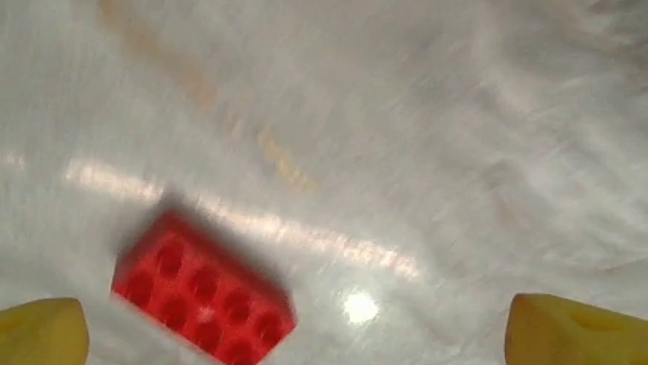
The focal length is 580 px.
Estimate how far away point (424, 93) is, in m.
0.22
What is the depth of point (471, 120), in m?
0.22
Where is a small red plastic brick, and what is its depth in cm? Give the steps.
Position in the image: (179, 275)
Endpoints: (136, 244), (272, 348)
Apparent size = √((272 - 136)² + (348 - 244)²) = 171 px
True size ≈ 6.4 cm
Distance from the camera = focal length · true size / apparent size = 580 · 6.4 / 171 = 21.7 cm
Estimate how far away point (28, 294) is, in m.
0.22
